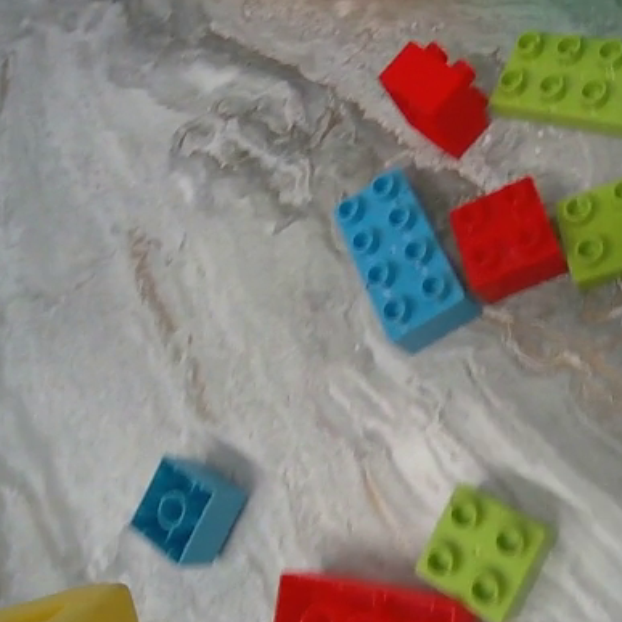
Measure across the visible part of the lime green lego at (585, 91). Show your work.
Physical span ≈ 3.4 cm
Edges: (580, 127), (595, 38)
Span in pixels = √((595 − 580)² + (127 − 38)²) = 90 px
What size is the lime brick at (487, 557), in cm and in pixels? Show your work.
Physical span ≈ 3.3 cm
Edges: (434, 530), (533, 581)
Span in pixels = √((533 − 434)² + (581 − 530)²) = 111 px
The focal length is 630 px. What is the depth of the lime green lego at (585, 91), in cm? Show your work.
Depth = focal length × physical span ÷ span in pixels = 630 × 3.4 ÷ 90 = 23.8 cm
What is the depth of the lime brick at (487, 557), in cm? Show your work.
Depth = focal length × physical span ÷ span in pixels = 630 × 3.3 ÷ 111 = 18.7 cm
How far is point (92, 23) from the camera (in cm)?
38.9
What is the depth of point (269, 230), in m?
0.28
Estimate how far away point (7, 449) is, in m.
0.33
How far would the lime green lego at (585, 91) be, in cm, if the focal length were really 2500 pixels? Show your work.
Depth = focal length × physical span ÷ span in pixels = 2500 × 3.4 ÷ 90 = 94.4 cm
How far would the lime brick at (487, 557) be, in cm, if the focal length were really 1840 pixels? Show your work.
Depth = focal length × physical span ÷ span in pixels = 1840 × 3.3 ÷ 111 = 54.7 cm
